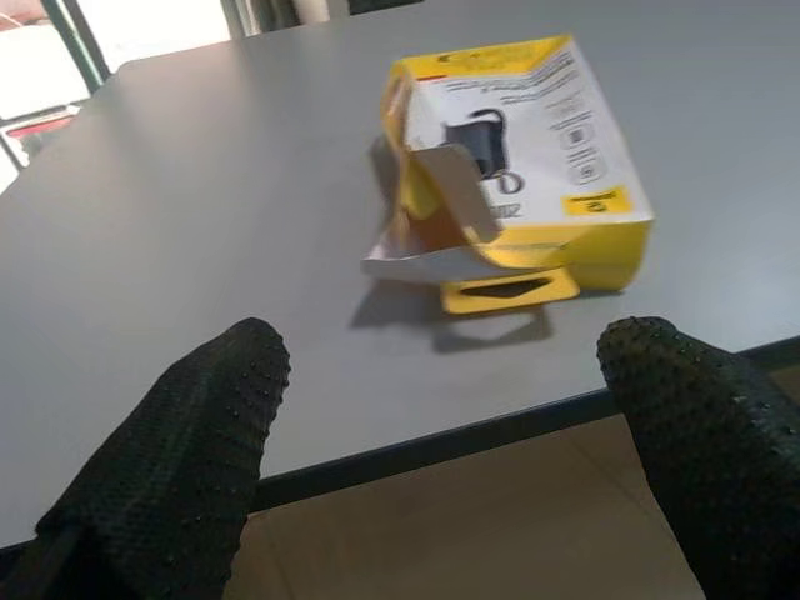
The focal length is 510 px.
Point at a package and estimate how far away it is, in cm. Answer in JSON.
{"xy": [514, 164], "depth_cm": 23.6}
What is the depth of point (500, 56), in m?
0.284
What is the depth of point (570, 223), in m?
0.187
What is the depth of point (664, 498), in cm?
7.7
